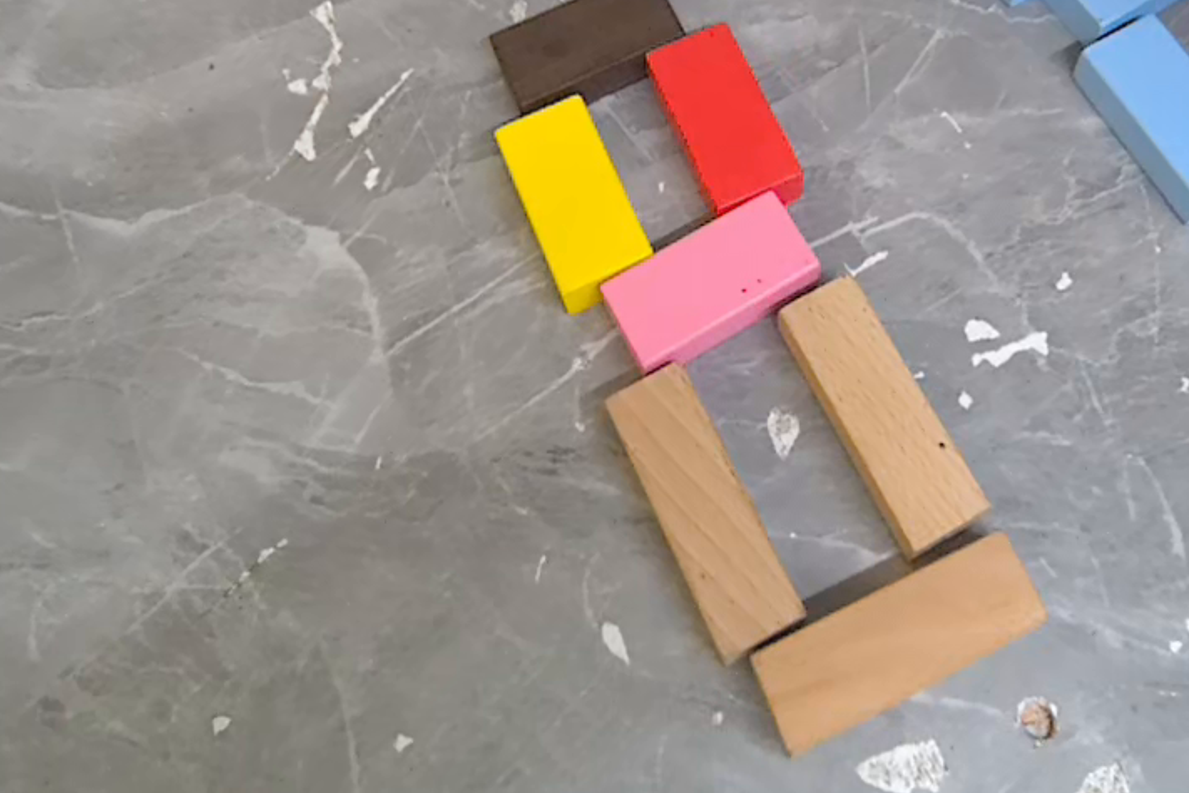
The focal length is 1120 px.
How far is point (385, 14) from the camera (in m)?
0.394
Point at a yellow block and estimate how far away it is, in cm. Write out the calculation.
Position in the image: (551, 143)
Edge pixels: (534, 113), (607, 276)
Size in pixels = sqrt((607 - 534)^2 + (276 - 113)^2) = 179 px
True size: about 5.7 cm
Distance from the camera = focal length * true size / size in pixels = 1120 * 5.7 / 179 = 35.7 cm
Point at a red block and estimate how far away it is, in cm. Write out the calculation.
Position in the image: (718, 107)
Edge pixels: (686, 35), (758, 193)
Size in pixels = sqrt((758 - 686)^2 + (193 - 35)^2) = 174 px
True size: about 5.7 cm
Distance from the camera = focal length * true size / size in pixels = 1120 * 5.7 / 174 = 36.7 cm
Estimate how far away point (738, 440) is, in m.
0.324
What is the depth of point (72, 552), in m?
0.320
